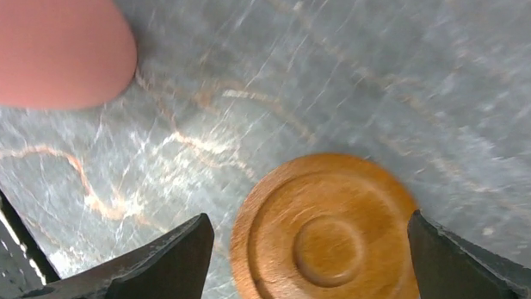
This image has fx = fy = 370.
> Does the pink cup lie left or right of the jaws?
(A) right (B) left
B
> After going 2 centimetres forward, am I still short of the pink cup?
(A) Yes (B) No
A
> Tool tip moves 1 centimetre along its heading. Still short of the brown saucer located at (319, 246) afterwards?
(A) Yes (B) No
A
